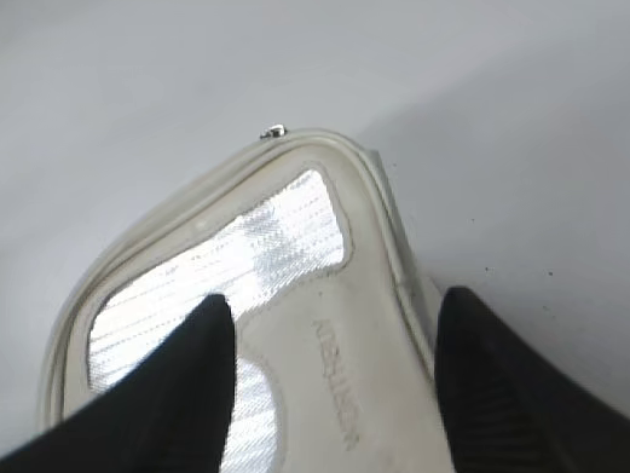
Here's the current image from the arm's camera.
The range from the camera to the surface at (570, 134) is 29.9 centimetres.
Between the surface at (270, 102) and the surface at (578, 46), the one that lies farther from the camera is the surface at (270, 102).
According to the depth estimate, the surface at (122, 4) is 50.2 centimetres from the camera.
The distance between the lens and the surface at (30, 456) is 7.1 centimetres.
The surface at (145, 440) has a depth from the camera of 7.4 centimetres.
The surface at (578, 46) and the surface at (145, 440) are 31.9 centimetres apart.
